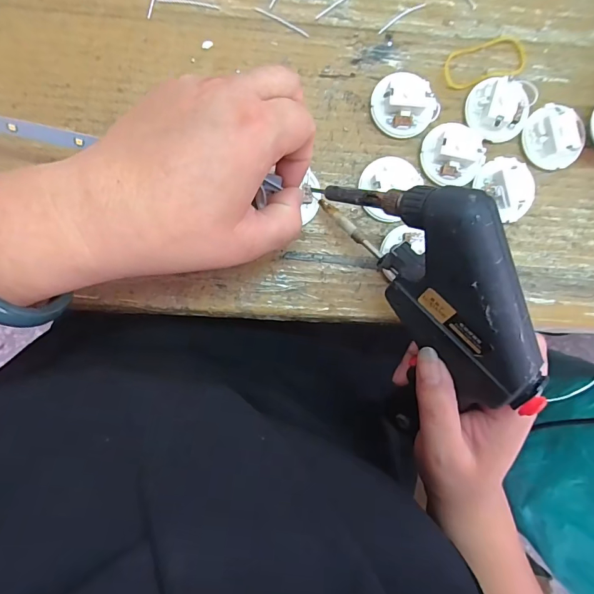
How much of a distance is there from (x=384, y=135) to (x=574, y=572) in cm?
64.8

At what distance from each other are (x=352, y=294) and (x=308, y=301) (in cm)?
2.8

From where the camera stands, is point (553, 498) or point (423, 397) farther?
point (553, 498)

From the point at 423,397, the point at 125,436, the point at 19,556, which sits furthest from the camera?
the point at 423,397

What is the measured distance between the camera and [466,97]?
25.5cm

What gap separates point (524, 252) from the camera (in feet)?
0.852

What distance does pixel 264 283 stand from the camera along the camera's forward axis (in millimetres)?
252

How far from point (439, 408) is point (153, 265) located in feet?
0.522

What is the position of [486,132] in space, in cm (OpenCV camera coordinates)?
(11.8, -10.3, 25.4)

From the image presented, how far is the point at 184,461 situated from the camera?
5.77 inches

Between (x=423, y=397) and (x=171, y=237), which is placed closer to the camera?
(x=171, y=237)

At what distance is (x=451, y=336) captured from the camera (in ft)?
0.659

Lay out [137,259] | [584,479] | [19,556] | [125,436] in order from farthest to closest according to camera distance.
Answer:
[584,479]
[137,259]
[125,436]
[19,556]

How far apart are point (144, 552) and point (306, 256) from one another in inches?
6.80

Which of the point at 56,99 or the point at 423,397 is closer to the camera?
the point at 423,397

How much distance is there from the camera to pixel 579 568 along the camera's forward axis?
54.6 centimetres

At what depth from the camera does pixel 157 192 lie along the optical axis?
0.157 meters

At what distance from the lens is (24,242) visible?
152mm

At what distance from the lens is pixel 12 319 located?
172 mm

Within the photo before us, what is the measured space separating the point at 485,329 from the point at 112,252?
162 millimetres

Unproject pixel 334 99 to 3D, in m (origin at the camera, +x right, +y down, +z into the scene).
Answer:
(0.023, -0.122, 0.253)

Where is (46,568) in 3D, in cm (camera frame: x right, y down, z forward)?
(-6.8, 7.3, 11.1)

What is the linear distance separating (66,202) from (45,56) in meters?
0.150
